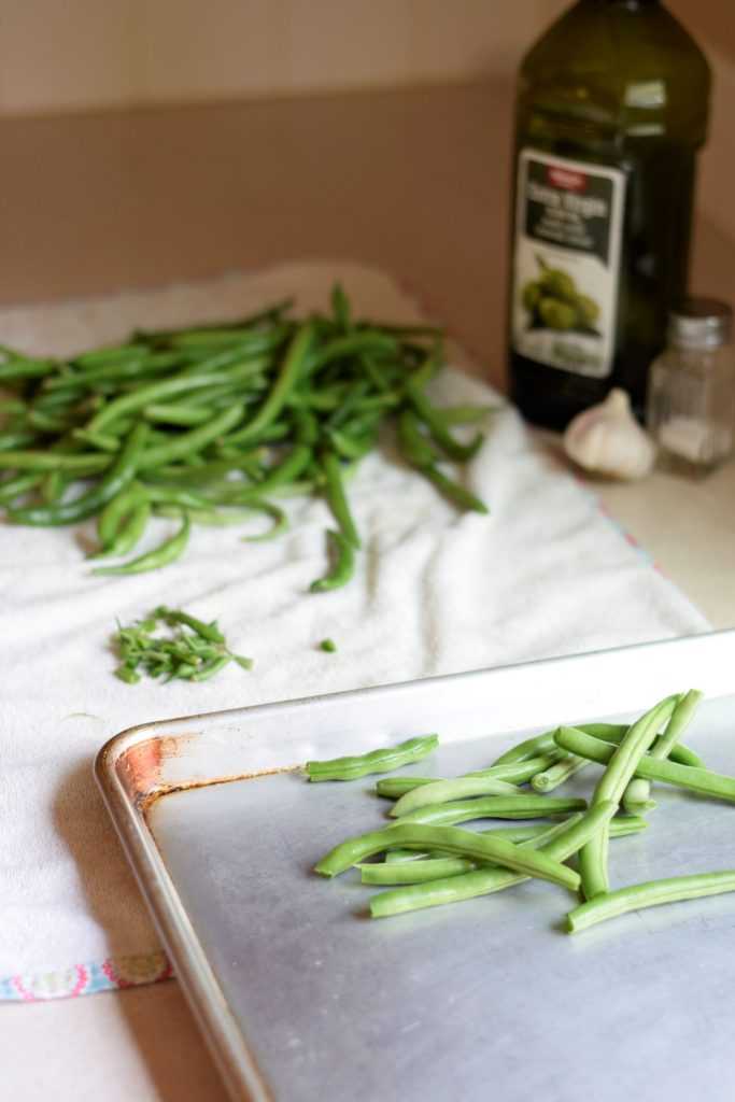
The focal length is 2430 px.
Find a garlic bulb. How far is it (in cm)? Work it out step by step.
Location: (610, 440)
Edges: (577, 415), (651, 468)
Span in the image = √((651 - 577)² + (468 - 415)²) = 91 px
Physical span ≈ 5.1 cm
Depth = focal length · physical span / span in the image = 2430 · 5.1 / 91 = 136.2 cm
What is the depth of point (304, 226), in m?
1.768
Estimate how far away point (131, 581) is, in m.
1.249
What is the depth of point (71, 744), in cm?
111.6
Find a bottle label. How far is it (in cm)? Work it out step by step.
Location: (566, 262)
Edges: (566, 159), (568, 369)
Span in the image = √((568 - 566)² + (369 - 159)²) = 210 px
Physical span ≈ 11.8 cm
Depth = focal length · physical span / span in the image = 2430 · 11.8 / 210 = 136.5 cm
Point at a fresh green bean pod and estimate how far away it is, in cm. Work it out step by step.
Location: (449, 845)
Edges: (331, 850), (579, 876)
Span in the image = √((579 - 331)² + (876 - 850)²) = 249 px
Physical span ≈ 10.3 cm
Depth = focal length · physical span / span in the image = 2430 · 10.3 / 249 = 100.5 cm
